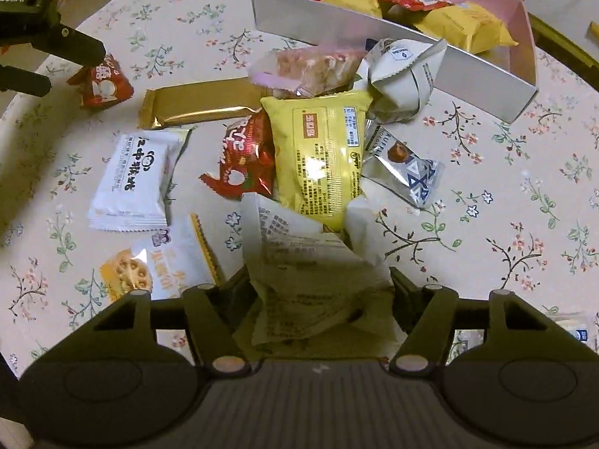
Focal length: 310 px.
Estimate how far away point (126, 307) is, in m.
0.073
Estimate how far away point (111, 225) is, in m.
0.163
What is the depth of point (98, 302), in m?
0.149
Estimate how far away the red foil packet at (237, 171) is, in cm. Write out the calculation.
Physical size ≈ 4.3 cm
Edges: (233, 124), (240, 198)
Size in the image = √((240 - 233)² + (198 - 124)²) = 74 px
Distance = focal length · physical size / size in the image = 310 · 4.3 / 74 = 18.0 cm
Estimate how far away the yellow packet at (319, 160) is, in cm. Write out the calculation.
Physical size ≈ 4.7 cm
Edges: (275, 168), (363, 153)
Size in the image = √((363 - 275)² + (168 - 153)²) = 89 px
Distance = focal length · physical size / size in the image = 310 · 4.7 / 89 = 16.4 cm
